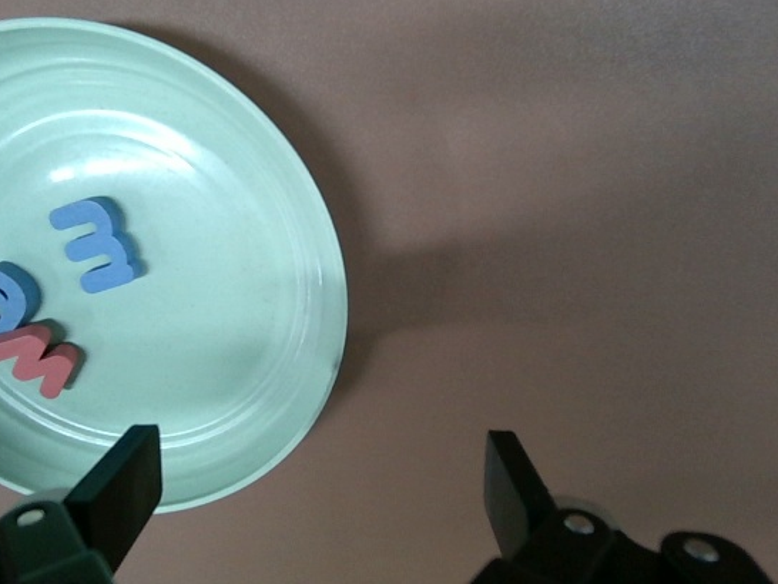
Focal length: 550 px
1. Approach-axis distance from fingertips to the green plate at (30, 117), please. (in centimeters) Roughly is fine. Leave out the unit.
5
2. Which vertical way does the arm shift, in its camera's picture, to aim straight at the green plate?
up
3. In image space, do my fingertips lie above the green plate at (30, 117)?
no
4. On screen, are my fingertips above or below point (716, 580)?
above
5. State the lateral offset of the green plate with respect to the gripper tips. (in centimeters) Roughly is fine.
left by 12
